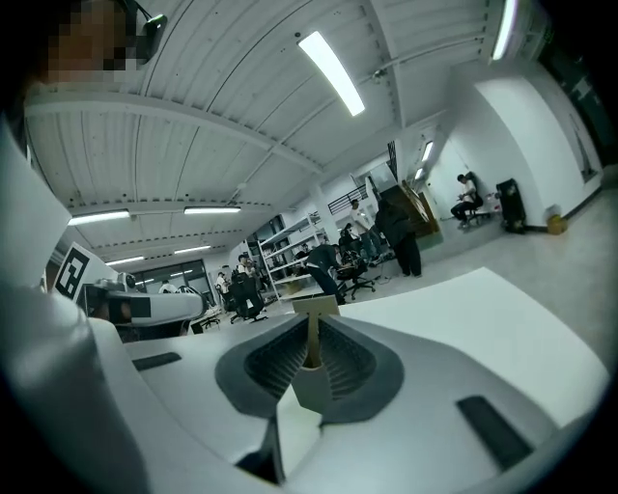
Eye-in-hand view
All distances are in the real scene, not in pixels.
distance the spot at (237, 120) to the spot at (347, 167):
2.47 m
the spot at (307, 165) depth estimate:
2.70 m
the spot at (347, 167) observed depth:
3.10 m
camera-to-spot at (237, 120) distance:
1.40 m
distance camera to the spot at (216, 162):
1.93 m
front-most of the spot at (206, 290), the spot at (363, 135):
The spot at (363, 135)
